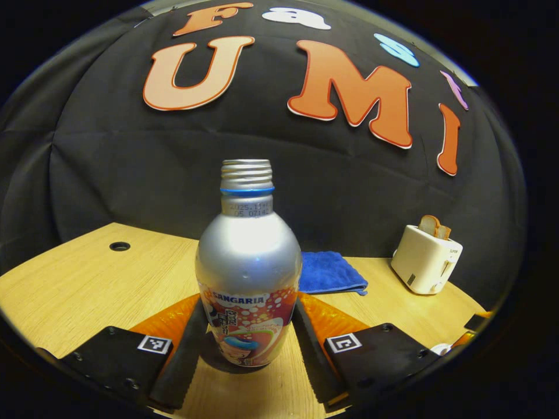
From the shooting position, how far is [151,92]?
0.309m

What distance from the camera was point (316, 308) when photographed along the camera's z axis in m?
0.107

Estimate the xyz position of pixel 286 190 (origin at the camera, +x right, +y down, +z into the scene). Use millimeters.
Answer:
(16, -51, 429)

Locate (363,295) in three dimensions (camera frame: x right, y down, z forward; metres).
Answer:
(0.189, 0.204, 0.334)

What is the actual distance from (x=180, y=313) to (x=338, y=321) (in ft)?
0.322

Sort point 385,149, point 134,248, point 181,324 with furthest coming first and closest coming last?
point 385,149 > point 134,248 > point 181,324

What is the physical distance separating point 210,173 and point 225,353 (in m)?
0.395

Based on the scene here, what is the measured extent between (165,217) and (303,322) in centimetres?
46.9

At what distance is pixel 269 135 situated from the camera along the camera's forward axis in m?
0.383

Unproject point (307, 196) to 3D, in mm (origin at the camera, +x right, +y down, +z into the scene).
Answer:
(67, -35, 440)

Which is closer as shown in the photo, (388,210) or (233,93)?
(233,93)

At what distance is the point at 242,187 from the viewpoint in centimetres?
8.6

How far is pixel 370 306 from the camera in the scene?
11.59 inches

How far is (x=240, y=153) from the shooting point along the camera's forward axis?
1.284 feet

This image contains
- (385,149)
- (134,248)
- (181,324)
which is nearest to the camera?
(181,324)

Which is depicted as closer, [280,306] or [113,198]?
[280,306]

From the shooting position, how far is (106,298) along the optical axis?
0.524 feet

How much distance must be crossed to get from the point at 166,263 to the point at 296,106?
0.484 metres

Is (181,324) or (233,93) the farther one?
(233,93)

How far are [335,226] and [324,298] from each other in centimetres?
22.7

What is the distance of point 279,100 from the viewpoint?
357 mm

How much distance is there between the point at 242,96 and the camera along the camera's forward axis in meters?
0.347

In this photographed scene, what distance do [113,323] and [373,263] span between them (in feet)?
2.131
